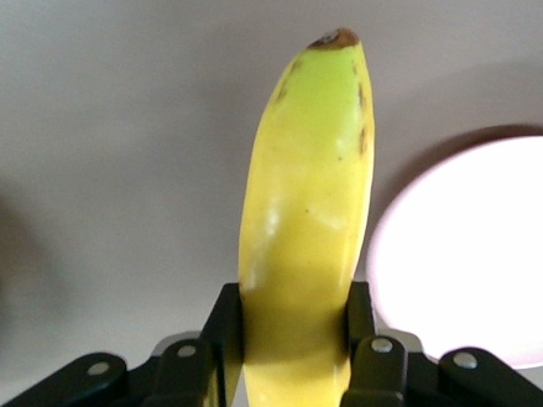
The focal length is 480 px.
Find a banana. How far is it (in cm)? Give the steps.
Location: (312, 162)
Edges: (241, 221), (363, 235)
Span in the image = √((363 − 241)² + (235 − 221)²) = 123 px
Physical span ≈ 3.5 cm
Distance = focal length × physical span / span in the image = 480 × 3.5 / 123 = 13.7 cm
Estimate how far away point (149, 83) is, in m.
0.299
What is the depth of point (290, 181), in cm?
12.9
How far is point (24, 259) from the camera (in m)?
0.368
